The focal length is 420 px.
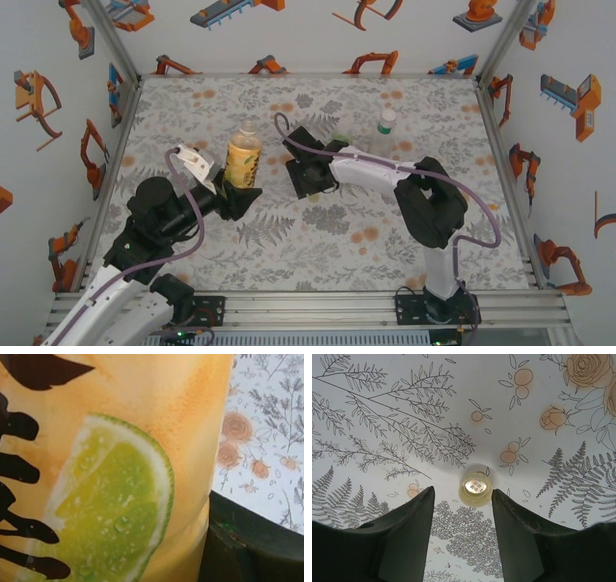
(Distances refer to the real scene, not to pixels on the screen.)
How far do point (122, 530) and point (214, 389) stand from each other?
2.8 cm

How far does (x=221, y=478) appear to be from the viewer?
18.34 inches

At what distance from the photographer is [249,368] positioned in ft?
1.82

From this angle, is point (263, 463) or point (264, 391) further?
point (264, 391)

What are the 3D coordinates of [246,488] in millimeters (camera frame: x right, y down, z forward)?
(97, 20, 469)

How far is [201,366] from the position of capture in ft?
0.21

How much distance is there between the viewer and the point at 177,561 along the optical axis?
8.6cm

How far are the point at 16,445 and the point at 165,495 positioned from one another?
26 millimetres

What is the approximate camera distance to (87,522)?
6.9 cm

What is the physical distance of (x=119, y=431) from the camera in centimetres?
6.2

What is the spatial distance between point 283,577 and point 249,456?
433mm

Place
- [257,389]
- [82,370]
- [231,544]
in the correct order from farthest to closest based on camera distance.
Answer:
[257,389], [231,544], [82,370]

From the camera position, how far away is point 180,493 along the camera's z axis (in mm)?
75

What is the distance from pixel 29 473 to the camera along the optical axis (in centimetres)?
6.4

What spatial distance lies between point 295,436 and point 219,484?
0.406 ft

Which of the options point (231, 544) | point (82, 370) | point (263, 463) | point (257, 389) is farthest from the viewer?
point (257, 389)

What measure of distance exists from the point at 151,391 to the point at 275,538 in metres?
0.04

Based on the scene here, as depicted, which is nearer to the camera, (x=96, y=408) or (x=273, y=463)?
(x=96, y=408)

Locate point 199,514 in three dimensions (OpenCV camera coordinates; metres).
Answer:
(0.009, 0.009, 0.086)

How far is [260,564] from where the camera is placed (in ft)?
0.24

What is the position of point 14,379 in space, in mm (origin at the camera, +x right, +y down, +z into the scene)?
(-19, -12, 56)

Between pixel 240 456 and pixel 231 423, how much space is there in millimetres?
41
